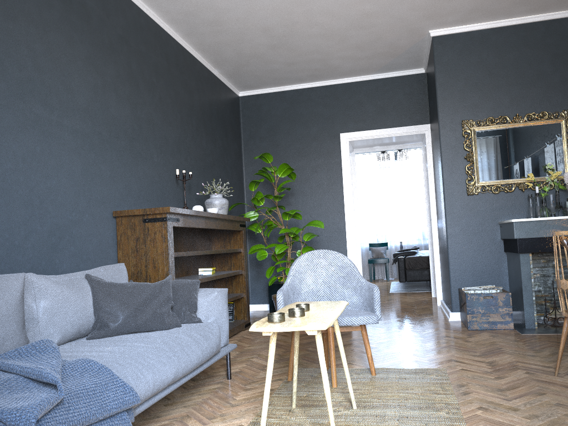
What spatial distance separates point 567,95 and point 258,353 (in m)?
3.87

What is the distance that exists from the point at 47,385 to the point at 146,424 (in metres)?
0.92

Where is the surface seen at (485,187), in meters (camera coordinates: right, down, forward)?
(2.03, -0.33, 4.96)

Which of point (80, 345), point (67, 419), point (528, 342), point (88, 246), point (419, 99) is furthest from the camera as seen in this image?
point (419, 99)

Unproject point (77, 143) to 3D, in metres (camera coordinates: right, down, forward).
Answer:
(-1.36, -0.51, 3.25)

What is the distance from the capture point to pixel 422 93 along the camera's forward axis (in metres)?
6.26

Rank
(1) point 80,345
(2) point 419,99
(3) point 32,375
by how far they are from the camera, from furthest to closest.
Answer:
(2) point 419,99 > (1) point 80,345 > (3) point 32,375

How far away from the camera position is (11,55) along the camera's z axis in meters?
2.73

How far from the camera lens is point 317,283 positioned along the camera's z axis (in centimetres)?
332

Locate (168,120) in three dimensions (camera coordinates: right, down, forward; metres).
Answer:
(-1.08, -0.94, 4.60)

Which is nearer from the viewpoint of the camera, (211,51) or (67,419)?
(67,419)

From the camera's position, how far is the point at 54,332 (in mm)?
2386

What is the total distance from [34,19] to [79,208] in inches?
45.7

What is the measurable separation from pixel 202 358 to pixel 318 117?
456 cm

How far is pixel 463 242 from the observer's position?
197 inches

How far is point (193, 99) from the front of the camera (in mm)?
5215

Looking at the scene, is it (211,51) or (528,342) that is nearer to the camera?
(528,342)

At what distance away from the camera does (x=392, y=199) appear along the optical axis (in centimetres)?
1071

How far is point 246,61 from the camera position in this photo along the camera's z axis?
18.6ft

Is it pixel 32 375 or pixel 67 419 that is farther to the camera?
pixel 32 375

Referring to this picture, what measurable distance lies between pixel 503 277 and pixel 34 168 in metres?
4.26

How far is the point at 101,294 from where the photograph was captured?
2612mm

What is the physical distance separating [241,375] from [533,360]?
6.38 feet
